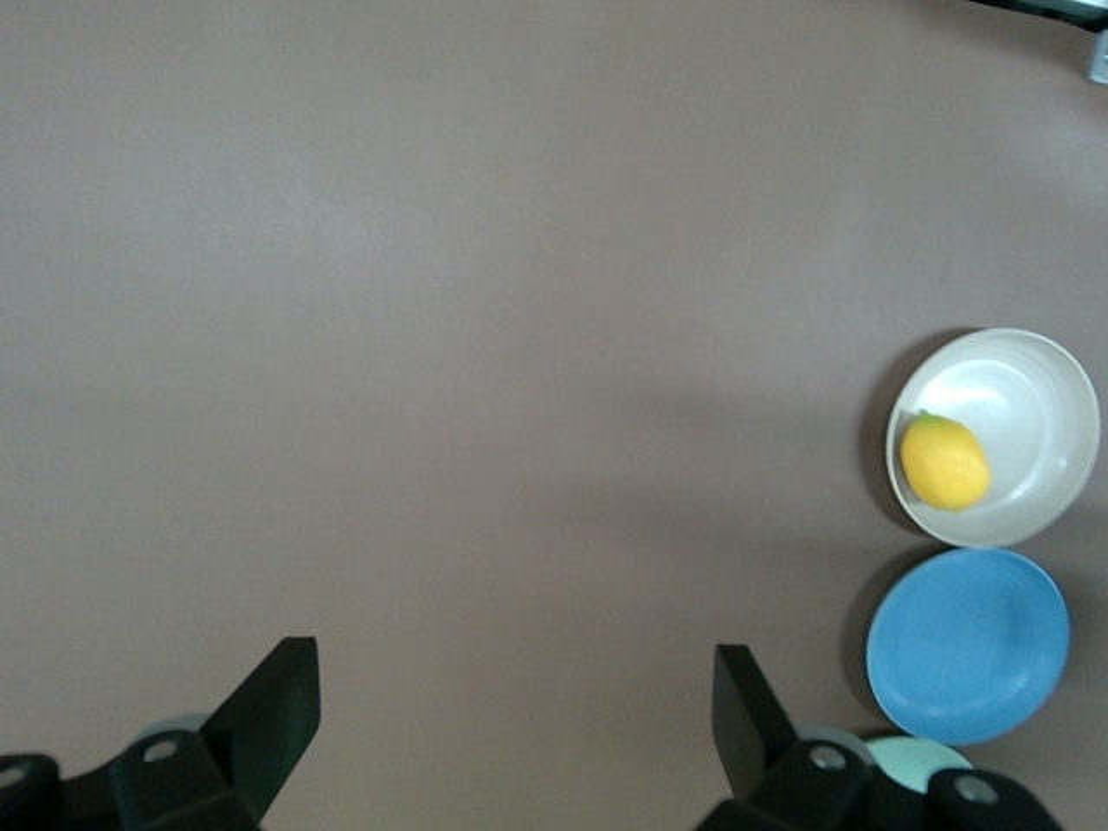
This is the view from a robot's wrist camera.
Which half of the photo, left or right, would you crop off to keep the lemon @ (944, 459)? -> Left.
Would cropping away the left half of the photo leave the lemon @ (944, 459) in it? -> Yes.
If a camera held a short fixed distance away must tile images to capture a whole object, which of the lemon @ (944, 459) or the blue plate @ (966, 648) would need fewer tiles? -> The lemon.
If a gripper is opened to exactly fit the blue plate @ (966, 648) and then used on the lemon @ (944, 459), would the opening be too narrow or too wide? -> Too wide.
